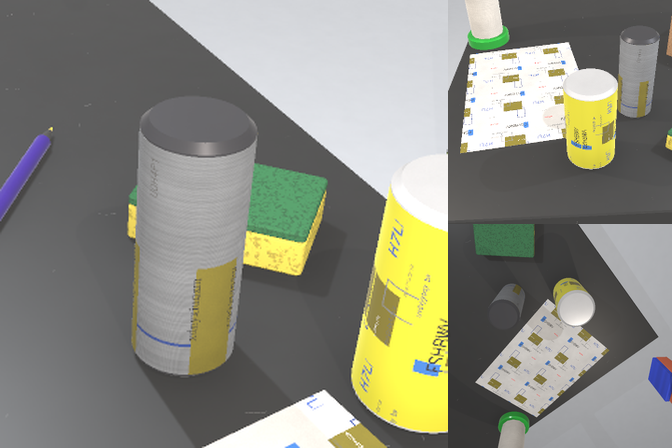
Tell me how far it is between the can at pixel <507, 307> and the sponge at pixel <503, 234>. Roughly is fine.
15 cm
How far does the sponge at pixel <503, 234> lie from the point of view of this shot? Roughly is fine.
37 cm
Which is more close to camera, the can at pixel <507, 307> or pixel <619, 421>?
the can at pixel <507, 307>
Looking at this photo, what's the depth of pixel <599, 232>? Roughly is fine.
120 cm
Figure out whether pixel <645, 332> or pixel <576, 296> is nearer the camera.
pixel <576, 296>
Compute the depth of pixel <599, 387> in camera coordinates. Roughly is fine.
170 cm
What's the camera's distance to pixel <529, 311>? Roughly is fine.
47 cm
